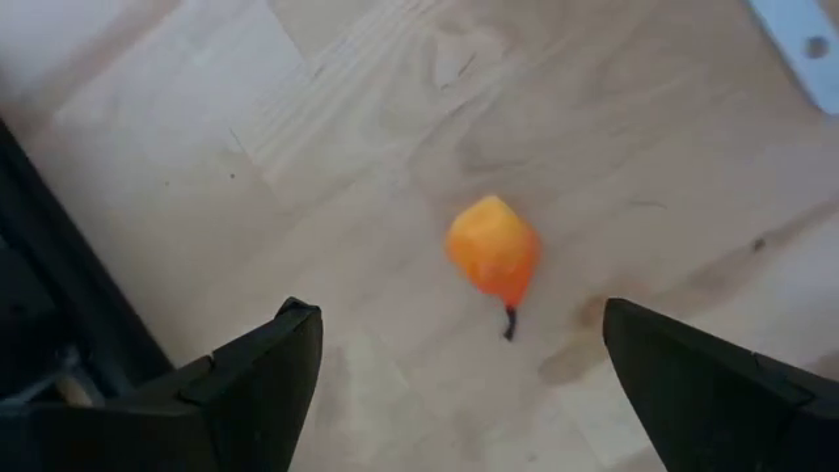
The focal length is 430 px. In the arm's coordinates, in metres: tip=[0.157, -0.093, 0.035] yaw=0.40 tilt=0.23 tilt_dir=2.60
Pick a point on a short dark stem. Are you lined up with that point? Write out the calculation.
Short dark stem: pixel (511, 308)
Going straight down, the gripper lands at: (467, 276)
Error right in the picture ≈ 0.017 m
Error up in the picture ≈ -0.015 m
Picture right, in the arm's axes = (cos(yaw), sin(yaw)) = (cos(0.40), sin(0.40)) = (0.921, 0.389)
Picture up, in the arm's axes = (-sin(yaw), cos(yaw)) = (-0.389, 0.921)
Move = error right × picture right + error up × picture up = 0.017 × (0.921, 0.389) + (-0.015) × (-0.389, 0.921) = (0.021, -0.007) m
Target = tip + move = (0.157, -0.093) + (0.021, -0.007) = (0.178, -0.100) m
Distance to move = √(0.021² + (-0.007)²) = 0.022 m
Lined up (within 0.02 m)? 0.022 ≥ 0.02, so no
